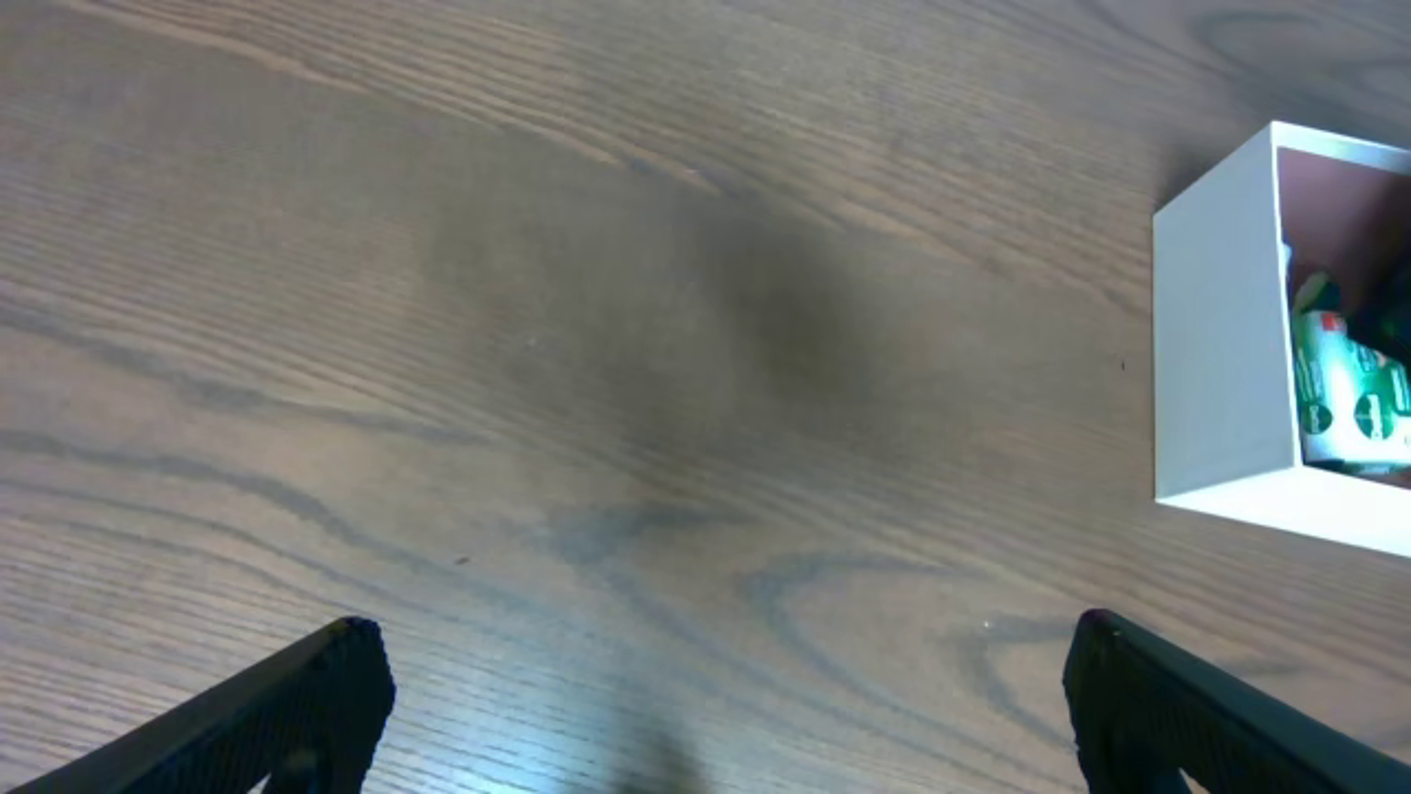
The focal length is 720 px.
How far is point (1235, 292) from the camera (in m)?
0.363
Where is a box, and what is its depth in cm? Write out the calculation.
Pixel: (1310, 188)
Edges: (1282, 124), (1282, 528)
Span in pixels = 528 − 124 = 404 px
Actual span ≈ 21.3 cm
Depth = focal length × actual span ÷ span in pixels = 720 × 21.3 ÷ 404 = 38.0 cm
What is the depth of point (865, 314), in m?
0.411
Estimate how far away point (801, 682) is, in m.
0.349
